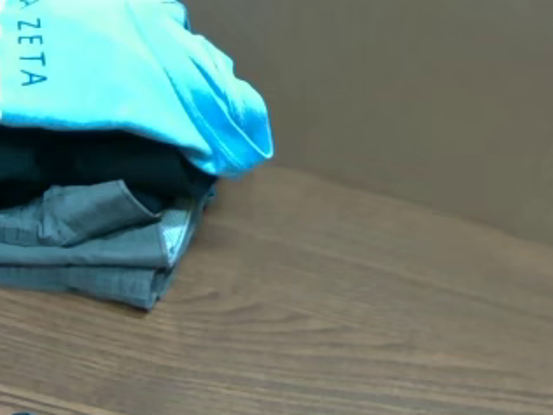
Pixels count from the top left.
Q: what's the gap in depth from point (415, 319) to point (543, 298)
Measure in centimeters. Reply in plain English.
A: Along the viewing axis, point (543, 298) lies beyond point (415, 319) by 7.8 cm.
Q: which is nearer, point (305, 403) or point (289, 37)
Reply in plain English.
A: Of point (305, 403) and point (289, 37), the shallower in depth is point (305, 403).
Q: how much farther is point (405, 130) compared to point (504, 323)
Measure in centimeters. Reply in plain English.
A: How much farther point (405, 130) is than point (504, 323) from the camera: 13.0 cm.
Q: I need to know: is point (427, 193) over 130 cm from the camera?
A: no
